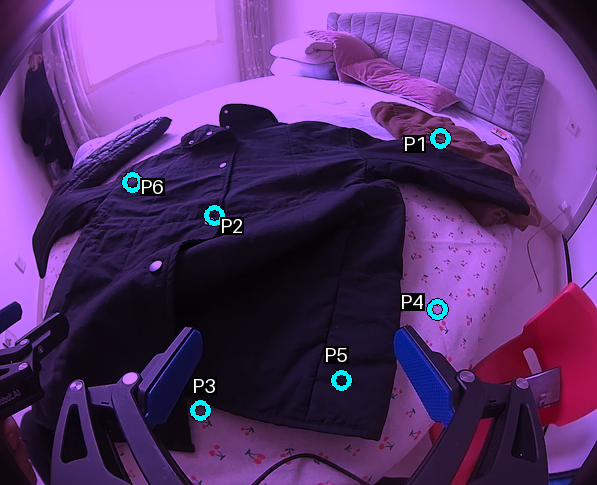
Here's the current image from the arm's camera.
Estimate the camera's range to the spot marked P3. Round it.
The camera is 17 centimetres from the spot marked P3.
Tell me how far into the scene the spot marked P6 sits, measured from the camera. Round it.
It's 38 centimetres away.
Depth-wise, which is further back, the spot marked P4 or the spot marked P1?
the spot marked P1
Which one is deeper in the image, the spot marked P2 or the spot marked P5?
The spot marked P2 is the farther one.
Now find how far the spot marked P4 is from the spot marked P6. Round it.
That's roughly 60 centimetres.
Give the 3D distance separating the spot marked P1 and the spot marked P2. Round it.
Looks like 62 centimetres.
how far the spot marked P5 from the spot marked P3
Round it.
About 14 centimetres.
